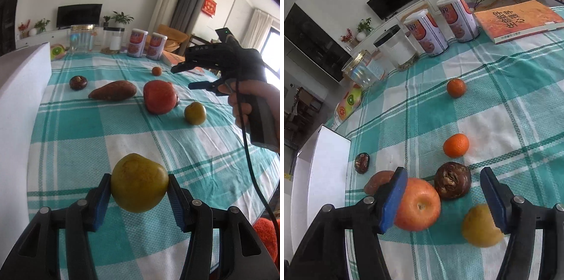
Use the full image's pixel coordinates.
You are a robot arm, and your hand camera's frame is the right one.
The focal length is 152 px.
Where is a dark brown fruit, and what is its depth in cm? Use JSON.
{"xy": [453, 181], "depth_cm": 16.5}
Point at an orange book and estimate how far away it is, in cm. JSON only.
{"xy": [519, 20], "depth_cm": 24.1}
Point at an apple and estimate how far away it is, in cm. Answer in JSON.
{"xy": [417, 204], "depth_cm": 14.3}
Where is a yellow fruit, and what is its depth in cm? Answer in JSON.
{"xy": [480, 226], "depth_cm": 11.3}
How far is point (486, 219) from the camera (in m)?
0.115
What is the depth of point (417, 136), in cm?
25.5
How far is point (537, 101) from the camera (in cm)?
18.1
